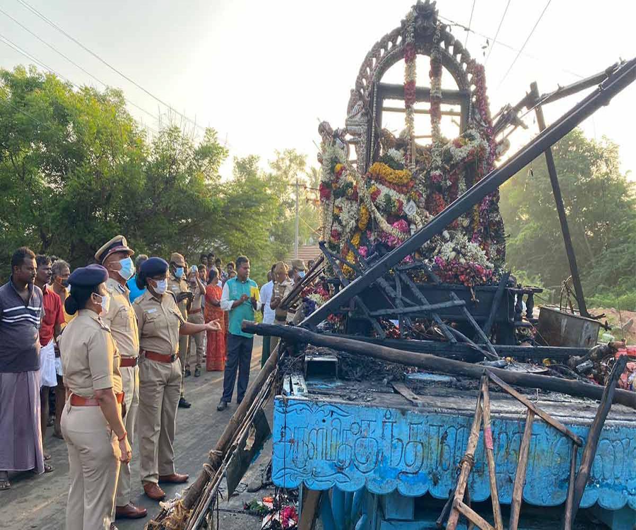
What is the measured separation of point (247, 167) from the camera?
20547 mm

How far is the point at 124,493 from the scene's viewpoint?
420cm

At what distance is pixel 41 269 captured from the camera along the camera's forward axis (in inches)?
214

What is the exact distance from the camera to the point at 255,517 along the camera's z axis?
14.0 feet

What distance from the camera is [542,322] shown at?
5477mm

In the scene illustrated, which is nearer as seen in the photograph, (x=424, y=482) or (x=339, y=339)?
(x=424, y=482)

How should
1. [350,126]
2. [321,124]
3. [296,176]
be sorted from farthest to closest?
1. [296,176]
2. [350,126]
3. [321,124]

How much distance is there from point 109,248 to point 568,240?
4860 millimetres

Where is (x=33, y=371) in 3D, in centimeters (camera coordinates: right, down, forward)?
(-299, 112, 494)

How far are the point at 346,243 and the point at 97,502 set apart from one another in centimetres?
341

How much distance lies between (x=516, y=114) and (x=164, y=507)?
19.7ft

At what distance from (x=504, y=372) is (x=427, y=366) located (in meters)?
0.44

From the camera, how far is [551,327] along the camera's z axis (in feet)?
17.3

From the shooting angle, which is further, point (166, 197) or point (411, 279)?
point (166, 197)

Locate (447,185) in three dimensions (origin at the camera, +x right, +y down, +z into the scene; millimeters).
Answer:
(1571, -967, 5695)

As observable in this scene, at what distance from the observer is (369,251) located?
4.80m

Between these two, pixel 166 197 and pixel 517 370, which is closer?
pixel 517 370

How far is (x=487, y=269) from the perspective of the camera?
473cm

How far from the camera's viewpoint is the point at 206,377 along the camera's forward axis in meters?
9.25

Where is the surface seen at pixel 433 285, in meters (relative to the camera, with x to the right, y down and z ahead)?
(1.06, 0.19, 4.32)

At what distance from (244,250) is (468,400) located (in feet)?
51.5

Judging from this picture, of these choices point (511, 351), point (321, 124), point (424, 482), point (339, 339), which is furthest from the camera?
point (321, 124)

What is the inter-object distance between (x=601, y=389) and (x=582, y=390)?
10cm
